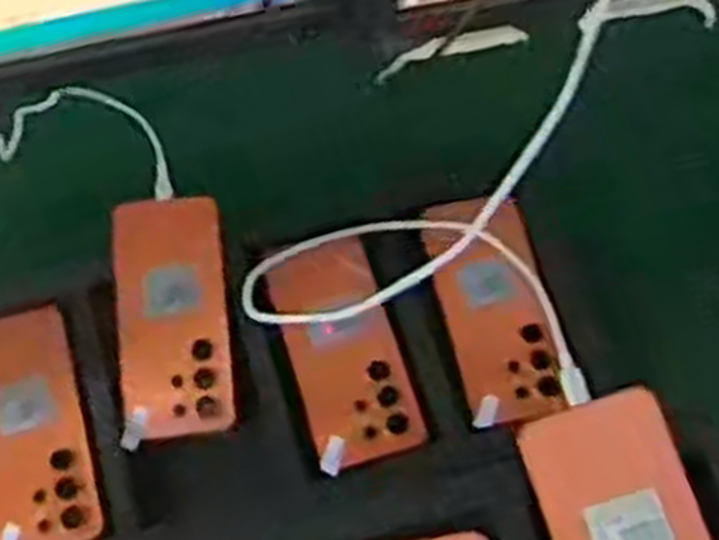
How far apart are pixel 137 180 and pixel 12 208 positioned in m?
0.09

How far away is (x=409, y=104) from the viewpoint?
0.81 metres

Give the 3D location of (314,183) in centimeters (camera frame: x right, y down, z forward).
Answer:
(-3.5, -6.6, 85.5)

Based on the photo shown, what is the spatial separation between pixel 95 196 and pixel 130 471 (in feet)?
0.65

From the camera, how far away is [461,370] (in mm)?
846

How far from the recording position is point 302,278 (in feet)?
2.79

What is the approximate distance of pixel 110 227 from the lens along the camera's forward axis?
2.768 feet

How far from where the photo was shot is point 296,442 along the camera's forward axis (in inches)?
32.02

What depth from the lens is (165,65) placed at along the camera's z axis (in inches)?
32.85

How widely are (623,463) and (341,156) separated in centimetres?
32.3

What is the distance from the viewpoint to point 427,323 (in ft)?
2.79

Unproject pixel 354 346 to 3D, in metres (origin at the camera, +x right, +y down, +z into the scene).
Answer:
(-0.005, 0.052, 0.841)

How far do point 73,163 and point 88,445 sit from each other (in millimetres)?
202

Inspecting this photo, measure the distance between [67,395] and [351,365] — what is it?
0.20 meters

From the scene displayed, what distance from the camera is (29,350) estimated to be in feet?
2.73

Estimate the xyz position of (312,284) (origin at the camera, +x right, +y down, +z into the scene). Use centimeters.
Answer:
(-3.5, 0.8, 84.7)

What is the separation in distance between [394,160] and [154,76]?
188 mm

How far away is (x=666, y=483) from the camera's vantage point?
0.61 meters
